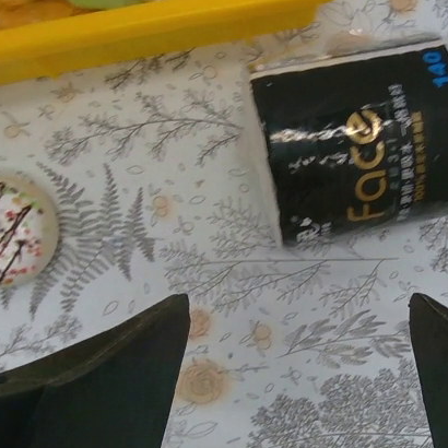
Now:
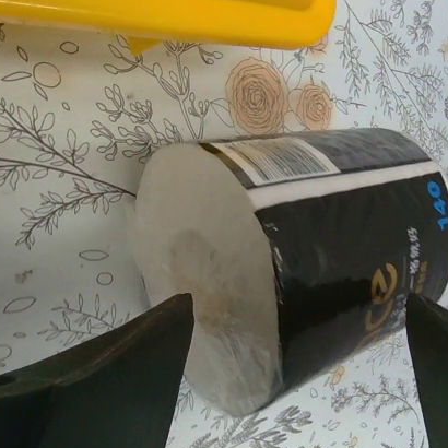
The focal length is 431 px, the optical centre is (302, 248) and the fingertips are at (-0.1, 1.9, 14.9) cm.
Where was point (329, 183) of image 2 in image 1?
[316, 63]
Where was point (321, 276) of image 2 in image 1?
[294, 116]
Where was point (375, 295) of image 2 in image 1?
[352, 132]
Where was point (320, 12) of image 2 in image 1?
out of view
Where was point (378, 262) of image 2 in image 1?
[354, 109]
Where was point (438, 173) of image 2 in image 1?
[444, 45]
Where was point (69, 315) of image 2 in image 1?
[223, 209]
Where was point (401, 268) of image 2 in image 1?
[384, 115]
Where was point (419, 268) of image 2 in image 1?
[409, 117]
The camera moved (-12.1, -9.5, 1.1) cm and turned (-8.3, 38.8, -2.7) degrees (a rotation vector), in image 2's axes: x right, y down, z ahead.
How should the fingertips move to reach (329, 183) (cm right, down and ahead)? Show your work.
Match in image 1: (316, 63)
Lens distortion: small
Without the rotation = (316, 63) rotated by (8.3, -38.8, 2.7) degrees = (-23, -86)
Disparity in x = -23 - 329 = -352 px
Pixels from centre = -23 - 302 = -325 px
Depth = (focal length * move right - pixels from centre * move ahead) / disparity = (431 * (-12.1) - (-325) * 1.1) / (-352) = (-5215.1 - (-357.5)) / (-352) = -4857.6 / (-352) = 13.8 cm
Right of the camera = (x - centre x) * depth / focal length = (329 - 302) * 13.8 / 431 = 0.9 cm
Down from the camera = (y - centre y) * depth / focal length = (183 - 248) * 13.8 / 431 = -2.1 cm
From the fingertips = (right, down, depth) - fingertips = (0.9, -2.1, 13.8) - (-0.1, 1.9, 14.9) = (1.0, -4.0, -1.1) cm
Between the fingers? no
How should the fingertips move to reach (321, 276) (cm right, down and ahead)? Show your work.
Match in image 1: (294, 116)
Lens distortion: small
Without the rotation = (294, 116) rotated by (8.3, -38.8, 2.7) degrees = (-61, -22)
Disparity in x = -61 - 321 = -382 px
Pixels from centre = -61 - 302 = -363 px
Depth = (focal length * move right - pixels from centre * move ahead) / disparity = (431 * (-12.1) - (-363) * 1.1) / (-382) = (-5215.1 - (-399.3)) / (-382) = -4815.8 / (-382) = 12.6 cm
Right of the camera = (x - centre x) * depth / focal length = (321 - 302) * 12.6 / 431 = 0.6 cm
Down from the camera = (y - centre y) * depth / focal length = (276 - 248) * 12.6 / 431 = 0.8 cm
From the fingertips = (right, down, depth) - fingertips = (0.6, 0.8, 12.6) - (-0.1, 1.9, 14.9) = (0.7, -1.1, -2.3) cm
Between the fingers? no
